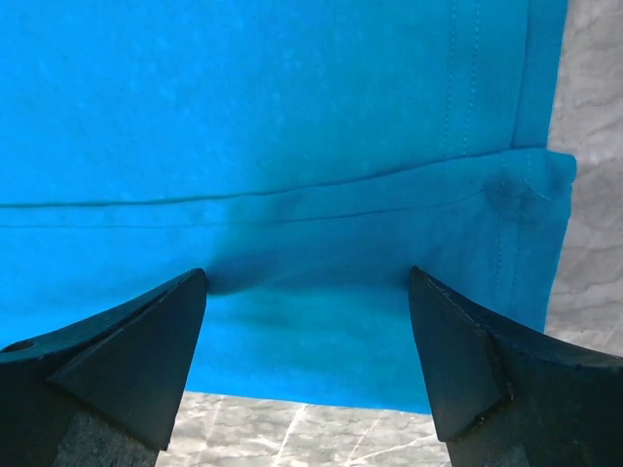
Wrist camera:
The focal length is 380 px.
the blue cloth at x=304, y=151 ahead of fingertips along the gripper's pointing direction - 0.03 meters
